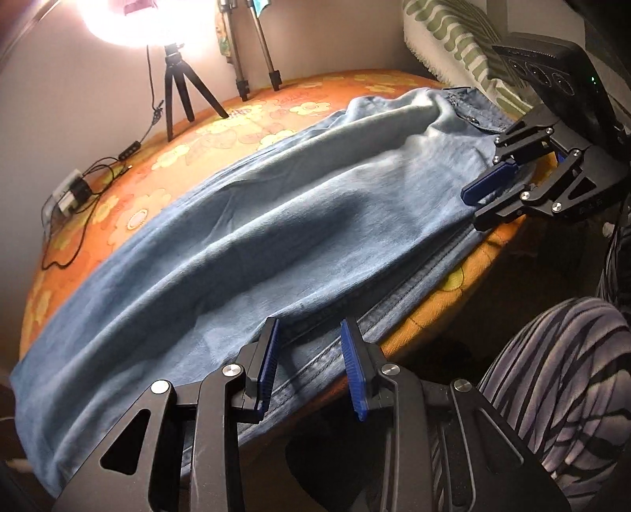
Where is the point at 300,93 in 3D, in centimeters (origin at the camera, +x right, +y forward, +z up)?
(-2.3, 41.5, 34.8)

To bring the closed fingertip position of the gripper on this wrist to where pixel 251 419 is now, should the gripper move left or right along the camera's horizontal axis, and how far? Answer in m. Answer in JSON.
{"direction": "left", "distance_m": 0.019}

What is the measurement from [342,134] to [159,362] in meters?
0.242

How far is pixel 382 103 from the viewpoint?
0.260 metres

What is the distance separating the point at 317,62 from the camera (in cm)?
51.3

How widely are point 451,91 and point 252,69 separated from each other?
472 millimetres

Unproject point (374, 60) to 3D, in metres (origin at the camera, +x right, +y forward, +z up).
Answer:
(0.208, 0.568, 0.653)

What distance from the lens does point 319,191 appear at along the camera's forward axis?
17.3 centimetres

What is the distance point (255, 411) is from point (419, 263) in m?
0.127

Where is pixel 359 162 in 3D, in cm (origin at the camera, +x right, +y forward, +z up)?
(4.6, 21.1, 9.1)

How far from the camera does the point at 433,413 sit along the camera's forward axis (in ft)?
0.190

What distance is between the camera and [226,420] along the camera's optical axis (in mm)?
53

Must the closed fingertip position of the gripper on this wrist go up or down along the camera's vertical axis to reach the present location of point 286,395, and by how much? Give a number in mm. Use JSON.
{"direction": "down", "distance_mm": 35}

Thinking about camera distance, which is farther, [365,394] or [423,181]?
[423,181]

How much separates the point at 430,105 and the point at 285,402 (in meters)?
0.338

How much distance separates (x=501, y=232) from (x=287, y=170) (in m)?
0.187

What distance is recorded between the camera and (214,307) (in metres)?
0.145

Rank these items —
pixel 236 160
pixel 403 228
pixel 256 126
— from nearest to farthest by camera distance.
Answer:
pixel 403 228, pixel 236 160, pixel 256 126

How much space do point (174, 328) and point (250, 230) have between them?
8.5 cm

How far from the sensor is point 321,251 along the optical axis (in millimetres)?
156

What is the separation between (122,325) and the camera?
0.129 metres

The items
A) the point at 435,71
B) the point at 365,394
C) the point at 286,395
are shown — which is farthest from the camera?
the point at 435,71

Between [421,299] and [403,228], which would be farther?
[403,228]

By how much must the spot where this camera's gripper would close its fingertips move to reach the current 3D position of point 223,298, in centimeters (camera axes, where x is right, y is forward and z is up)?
(-5.6, 1.6, 1.0)

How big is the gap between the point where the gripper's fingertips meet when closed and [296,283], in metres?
0.027

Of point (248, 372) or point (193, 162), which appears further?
point (193, 162)

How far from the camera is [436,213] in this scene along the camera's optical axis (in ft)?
0.532
